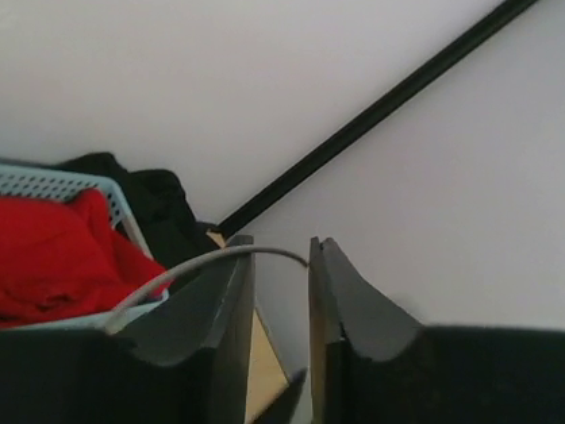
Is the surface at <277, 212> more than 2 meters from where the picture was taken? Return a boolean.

False

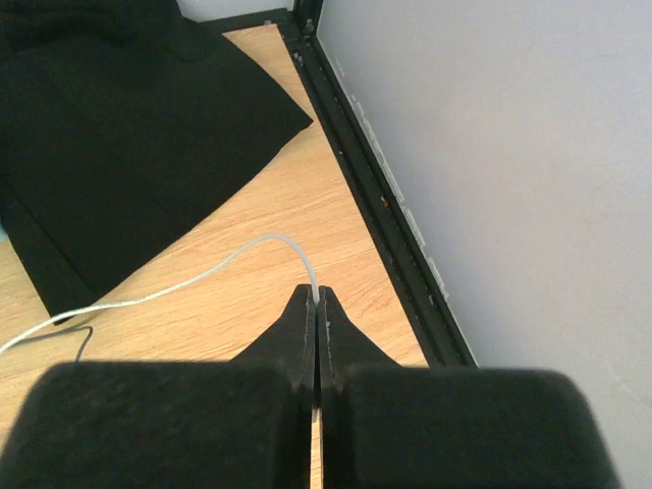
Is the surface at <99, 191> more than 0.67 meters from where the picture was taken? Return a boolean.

False

